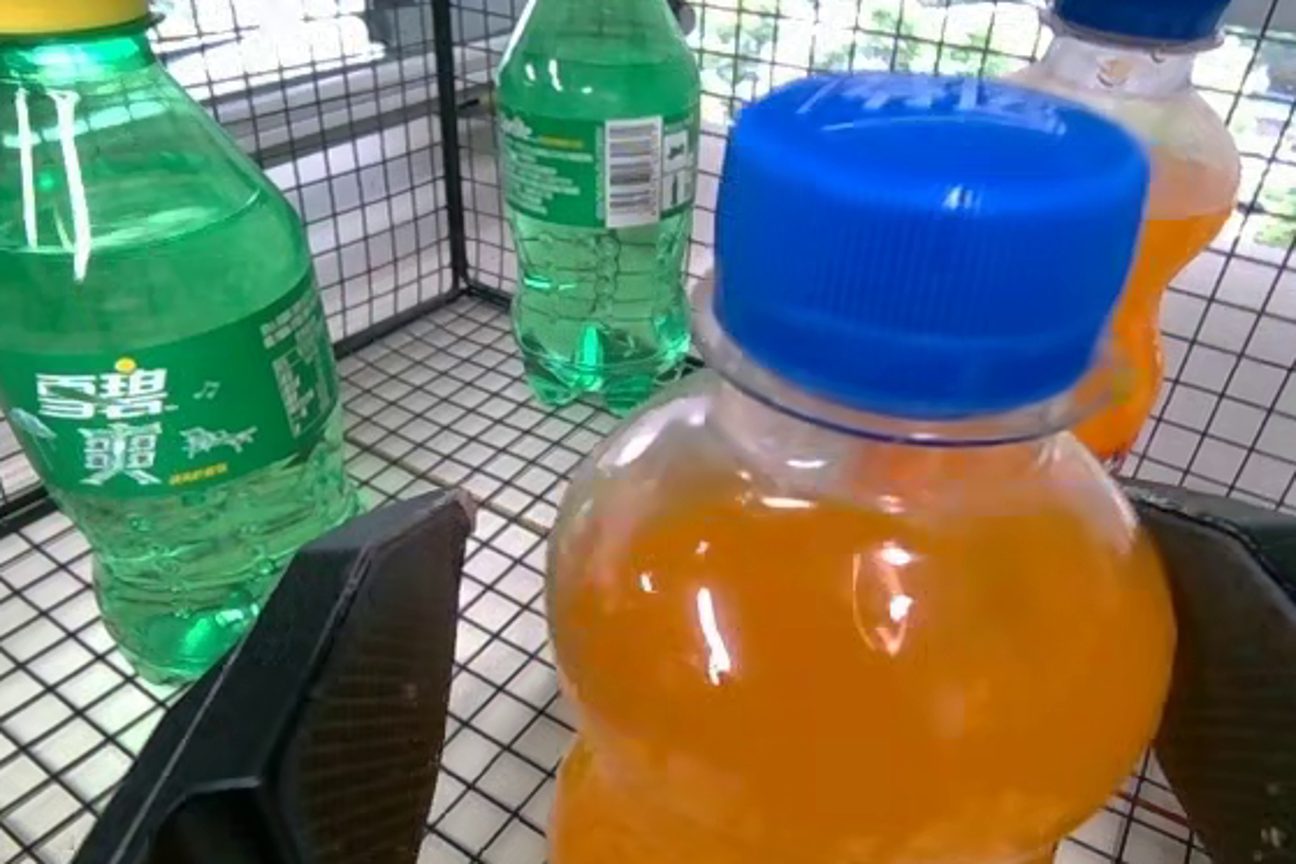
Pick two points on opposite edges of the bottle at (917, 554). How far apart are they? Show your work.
Real size ~ 5.1 cm
Opposite edges: (550, 554), (1153, 554)
Apparent size = 1153 - 550 = 603 px
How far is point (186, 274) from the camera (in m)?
0.162
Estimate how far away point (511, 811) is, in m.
0.196
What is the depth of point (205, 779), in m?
0.058
